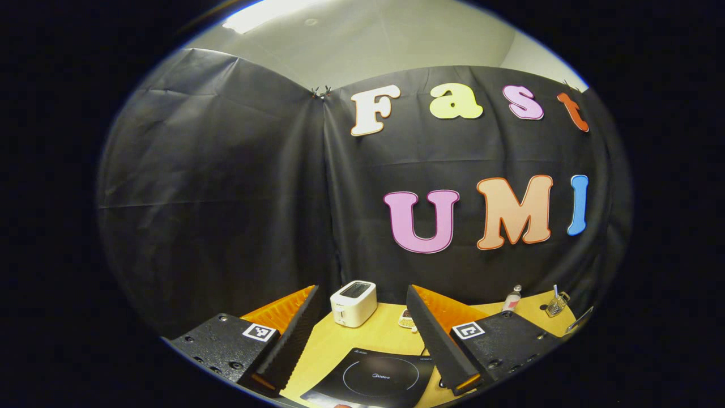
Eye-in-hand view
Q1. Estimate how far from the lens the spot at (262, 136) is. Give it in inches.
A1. Roughly 21.7 inches.

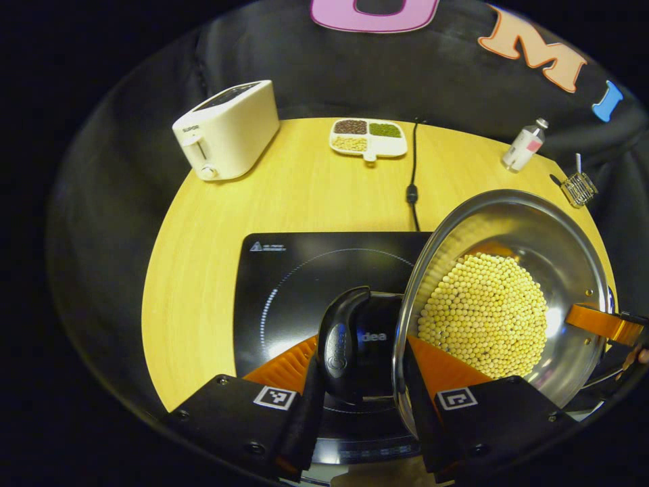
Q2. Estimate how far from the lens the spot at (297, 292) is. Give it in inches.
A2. Roughly 8.5 inches.

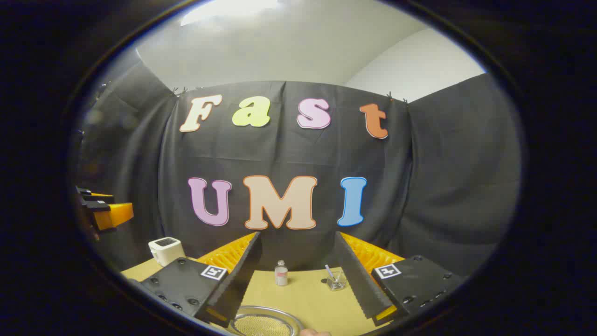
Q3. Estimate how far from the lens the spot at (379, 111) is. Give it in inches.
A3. Roughly 34.1 inches.

